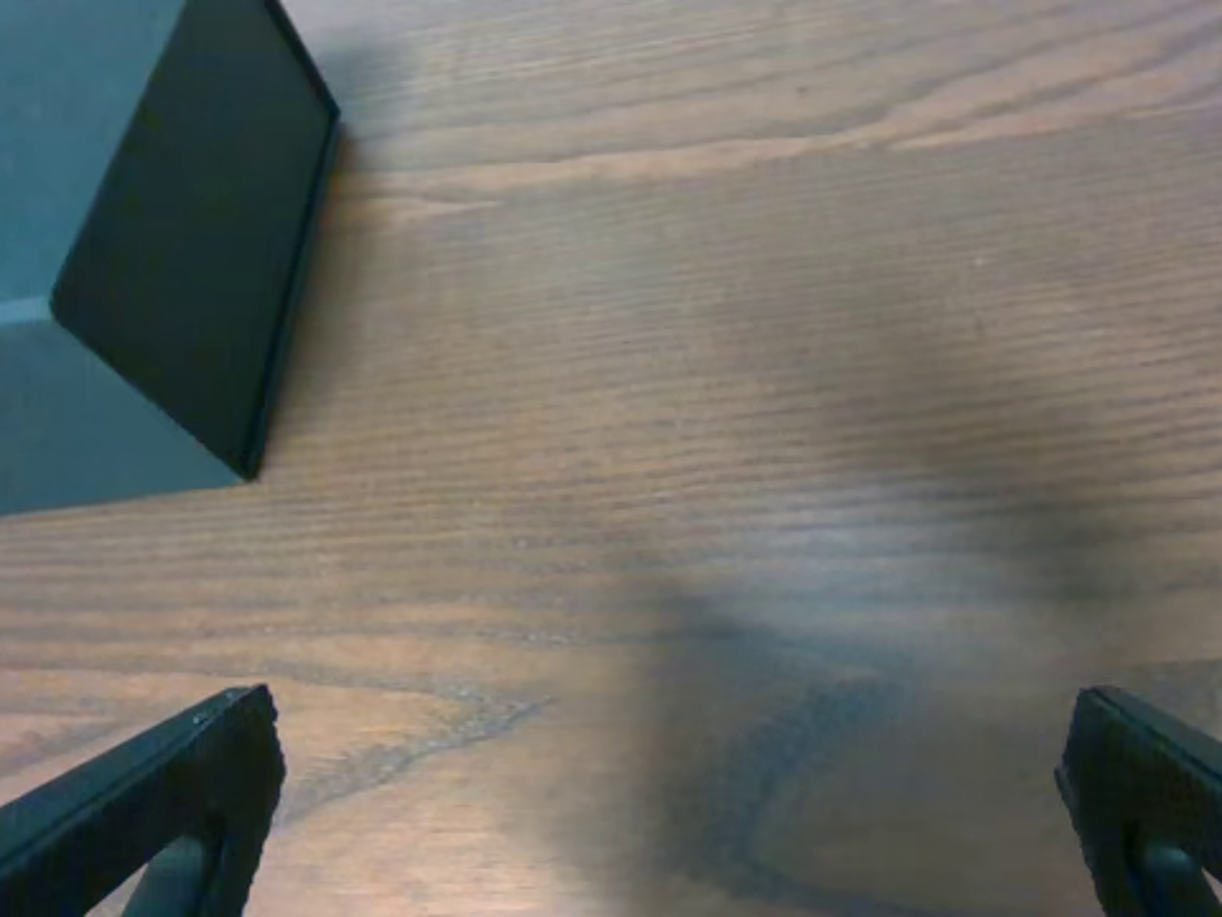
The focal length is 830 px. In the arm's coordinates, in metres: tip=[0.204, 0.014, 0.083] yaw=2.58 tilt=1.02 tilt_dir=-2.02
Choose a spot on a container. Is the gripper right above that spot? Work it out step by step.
Container: at (11, 255)
Where the gripper would land: (745, 869)
Gap right in the picture ≈ -0.161 m
Gap up in the picture ≈ 0.121 m
Picture right, in the arm's axes = (cos(yaw), sin(yaw)) = (cos(2.58), sin(2.58)) = (-0.846, 0.533)
Picture up, in the arm's axes = (-sin(yaw), cos(yaw)) = (-0.533, -0.846)
Move = gap right × picture right + gap up × picture up = -0.161 × (-0.846, 0.533) + 0.121 × (-0.533, -0.846) = (0.072, -0.188) m
Target = tip + move = (0.204, 0.014) + (0.072, -0.188) = (0.276, -0.174) m
Distance to move = √(0.072² + (-0.188)²) = 0.201 m
Lined up (within 0.02 m)? 0.201 ≥ 0.02, so no
